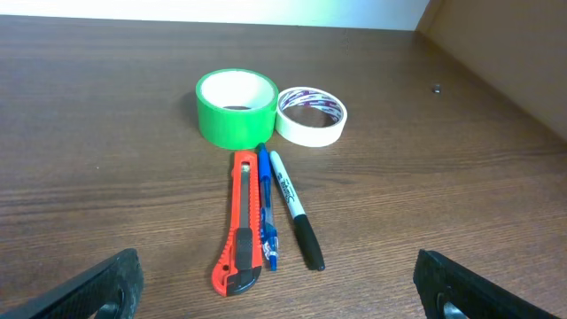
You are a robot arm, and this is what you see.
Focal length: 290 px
Relative to the end effector, the blue pen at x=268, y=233 falls on the left.
The approach-axis offset between the TCP and the black Sharpie marker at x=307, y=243 is 4.6 inches.
Compared with the jaws, the black Sharpie marker is off to the right.
